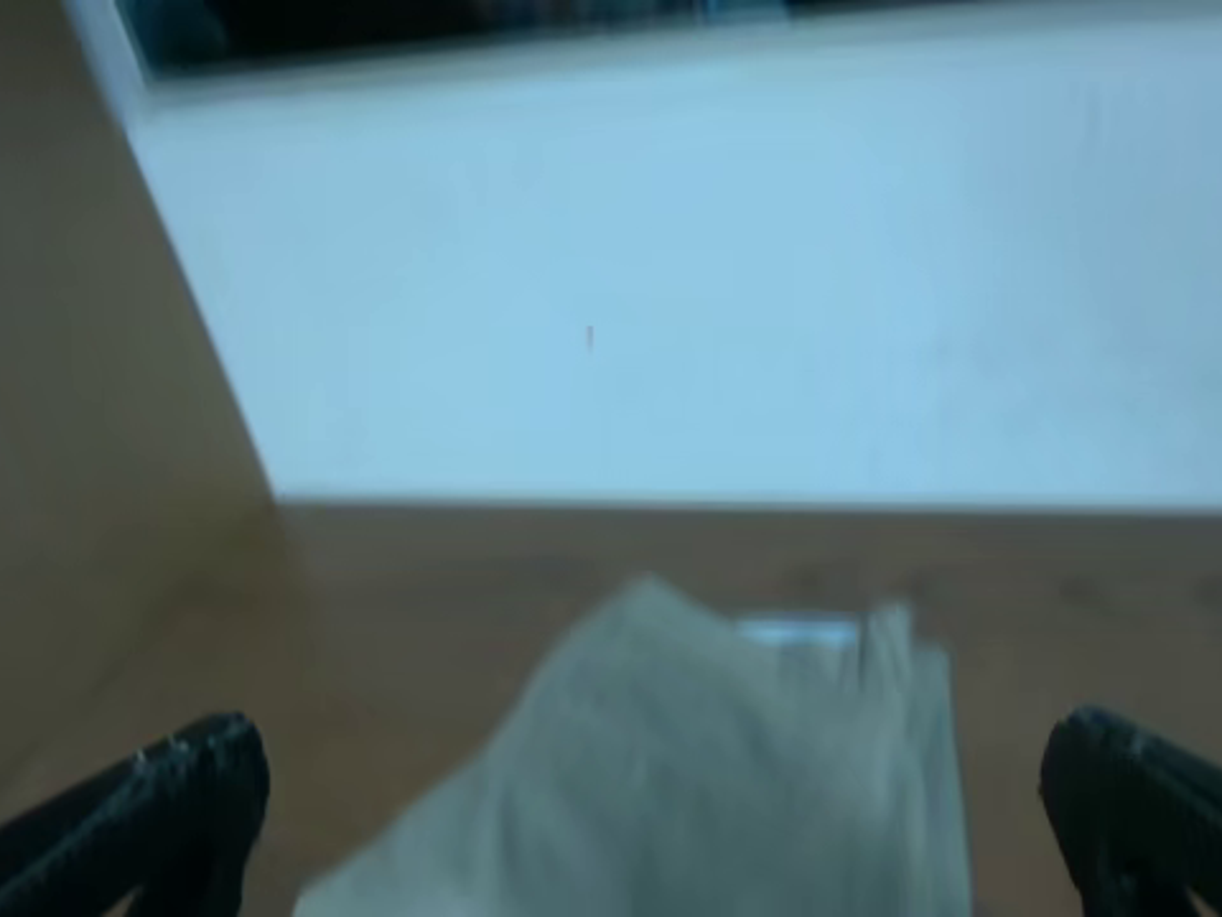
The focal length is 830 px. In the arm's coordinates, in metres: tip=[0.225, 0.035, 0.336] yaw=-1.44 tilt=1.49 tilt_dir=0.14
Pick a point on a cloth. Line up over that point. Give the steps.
Cloth: at (711, 775)
Spot straight below the gripper: below the image
Error right in the image ≈ 0.005 m
Error up in the image ≈ 0.237 m
Image right, in the arm's axes = (cos(yaw), sin(yaw)) = (cos(-1.44), sin(-1.44)) = (0.130, -0.991)
Image up, in the arm's axes = (-sin(yaw), cos(yaw)) = (0.991, 0.130)
Move = error right × image right + error up × image up = 0.005 × (0.130, -0.991) + 0.237 × (0.991, 0.130) = (0.236, 0.026) m
Target = tip + move = (0.225, 0.035) + (0.236, 0.026) = (0.461, 0.061) m
Length of the move = √(0.236² + 0.026²) = 0.237 m
Already lined up (within 0.02 m)? 0.237 ≥ 0.02, so no
